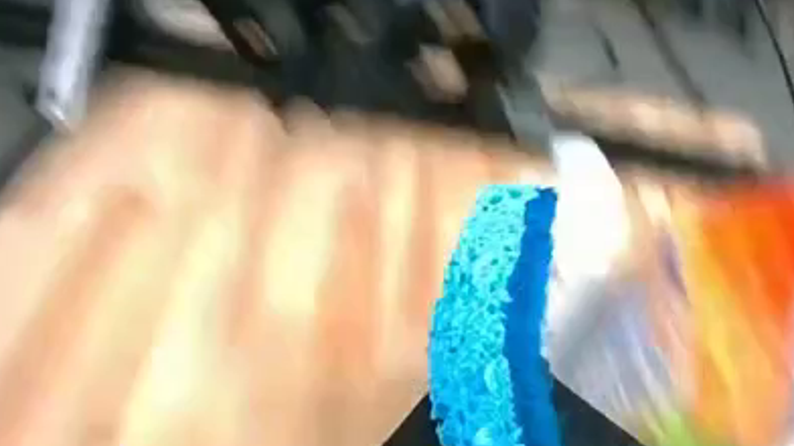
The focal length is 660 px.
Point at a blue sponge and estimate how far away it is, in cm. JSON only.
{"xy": [491, 380], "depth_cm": 7.5}
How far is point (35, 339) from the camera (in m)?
0.40
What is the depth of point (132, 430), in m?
0.37
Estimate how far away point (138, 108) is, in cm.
61.4
